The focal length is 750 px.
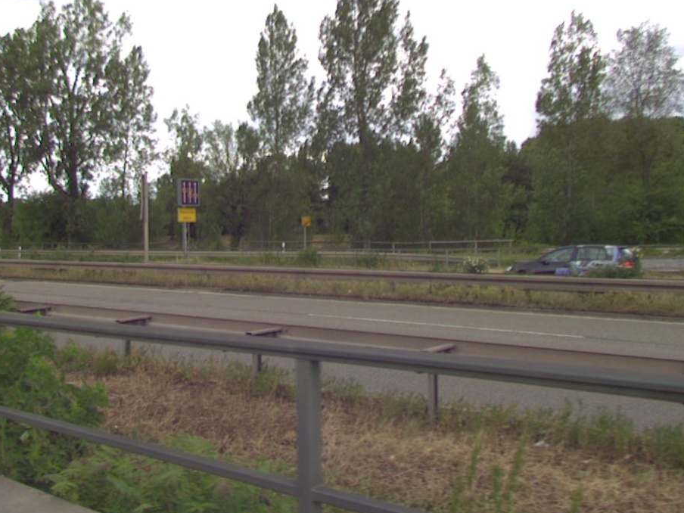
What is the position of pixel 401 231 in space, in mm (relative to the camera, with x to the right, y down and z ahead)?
(4356, -1897, 57496)

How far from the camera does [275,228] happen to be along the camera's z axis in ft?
186

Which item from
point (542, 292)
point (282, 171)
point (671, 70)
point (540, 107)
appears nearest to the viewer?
point (542, 292)

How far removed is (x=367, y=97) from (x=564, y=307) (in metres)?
32.4

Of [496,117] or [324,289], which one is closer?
[324,289]

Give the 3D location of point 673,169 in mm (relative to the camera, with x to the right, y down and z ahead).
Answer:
(17908, -4647, 43210)

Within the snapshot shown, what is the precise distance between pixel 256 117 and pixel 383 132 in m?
10.8

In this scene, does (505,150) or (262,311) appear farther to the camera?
(505,150)

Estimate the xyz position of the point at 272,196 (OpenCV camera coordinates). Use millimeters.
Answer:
(-5333, -4382, 56386)

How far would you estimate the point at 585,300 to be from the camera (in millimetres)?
17581

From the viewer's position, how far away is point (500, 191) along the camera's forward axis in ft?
163

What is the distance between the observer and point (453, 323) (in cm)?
1581

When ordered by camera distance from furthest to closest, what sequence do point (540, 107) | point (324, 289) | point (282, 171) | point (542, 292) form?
point (282, 171), point (540, 107), point (324, 289), point (542, 292)

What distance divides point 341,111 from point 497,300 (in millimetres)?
33836

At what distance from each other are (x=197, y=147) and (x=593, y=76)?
1313 inches

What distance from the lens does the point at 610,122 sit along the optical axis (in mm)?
46617

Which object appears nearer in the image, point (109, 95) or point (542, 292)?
point (542, 292)

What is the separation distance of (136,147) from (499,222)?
30.4 meters

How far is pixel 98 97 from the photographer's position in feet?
208

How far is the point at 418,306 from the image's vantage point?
19375 mm

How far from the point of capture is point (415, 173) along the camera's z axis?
56675mm

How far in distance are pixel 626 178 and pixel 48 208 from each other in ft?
165

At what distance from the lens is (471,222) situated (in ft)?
166
